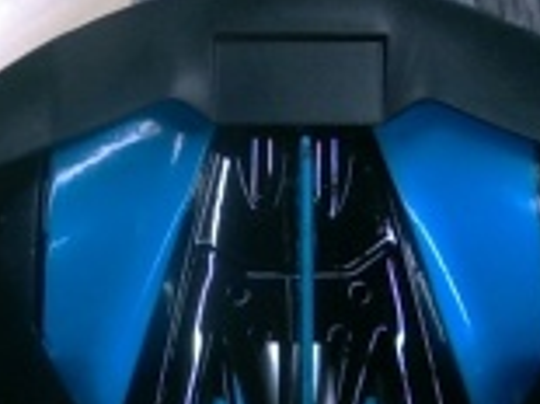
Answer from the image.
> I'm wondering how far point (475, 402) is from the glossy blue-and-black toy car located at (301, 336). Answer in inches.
0.7 inches
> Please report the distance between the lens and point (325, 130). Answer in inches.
2.8 inches
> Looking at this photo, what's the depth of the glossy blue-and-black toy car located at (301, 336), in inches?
2.8 inches
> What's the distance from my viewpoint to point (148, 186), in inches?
2.8 inches
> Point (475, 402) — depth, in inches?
2.9 inches
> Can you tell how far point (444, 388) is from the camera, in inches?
2.9 inches
